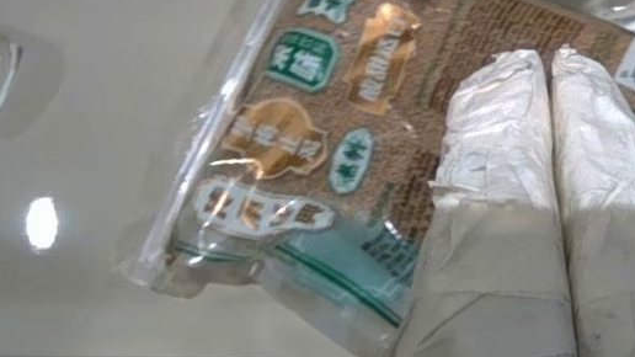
Query: What's the camera's distance to the point at (x=465, y=25) in cm? Return JSON.
Result: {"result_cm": 34.3}
Query: Find out if the point at (x=108, y=201) is farther than 30 cm from the camera
Return JSON.
Result: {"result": true}
Query: How far is the point at (x=384, y=105) away from the point at (x=475, y=52) in cm? Return JSON.
Result: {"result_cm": 4.7}
Query: Find the distance between the point at (x=89, y=48) and the camera. Give it in cm. Return JSON.
Result: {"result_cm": 47.6}
Query: Is the gap between the camera and the point at (x=384, y=105) smaller than 50 cm? Return JSON.
Result: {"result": true}
Query: What's the range from the camera to the point at (x=475, y=52) in cm? Return JSON.
Result: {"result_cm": 33.8}
